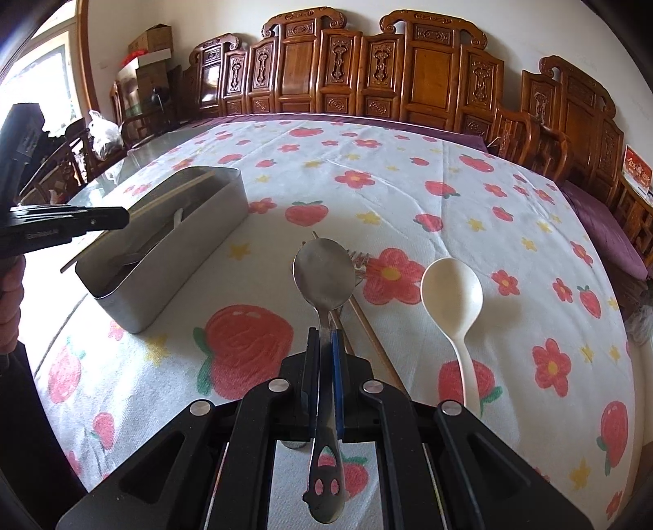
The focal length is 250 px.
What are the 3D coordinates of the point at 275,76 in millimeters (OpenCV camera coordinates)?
(-286, -1141, 1089)

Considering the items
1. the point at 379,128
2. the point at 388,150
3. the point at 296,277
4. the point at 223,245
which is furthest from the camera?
the point at 379,128

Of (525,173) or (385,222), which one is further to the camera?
(525,173)

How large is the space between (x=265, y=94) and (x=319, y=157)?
120.6 centimetres

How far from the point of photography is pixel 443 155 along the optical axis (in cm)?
42.1

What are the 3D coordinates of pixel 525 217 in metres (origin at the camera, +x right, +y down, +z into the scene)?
(0.303, -0.088, 0.284)

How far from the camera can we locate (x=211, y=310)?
0.198m

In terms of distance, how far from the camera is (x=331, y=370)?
104mm

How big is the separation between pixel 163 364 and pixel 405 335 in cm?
19.2

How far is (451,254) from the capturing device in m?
0.233

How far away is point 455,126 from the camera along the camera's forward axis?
0.903m

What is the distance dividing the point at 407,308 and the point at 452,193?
22.5 centimetres

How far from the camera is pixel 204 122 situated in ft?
4.188

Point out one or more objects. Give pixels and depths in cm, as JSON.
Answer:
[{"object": "cream plastic spoon", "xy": [456, 298], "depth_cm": 18.3}, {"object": "flowered tablecloth", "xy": [408, 191], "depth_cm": 31.6}, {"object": "steel spoon", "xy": [324, 281], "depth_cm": 15.3}, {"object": "metal fork", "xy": [361, 261], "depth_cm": 23.0}]

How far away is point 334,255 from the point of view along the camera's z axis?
15.7 cm

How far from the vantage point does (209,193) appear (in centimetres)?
30.8

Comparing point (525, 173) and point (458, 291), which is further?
point (525, 173)

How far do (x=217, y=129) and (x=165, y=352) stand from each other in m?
0.738
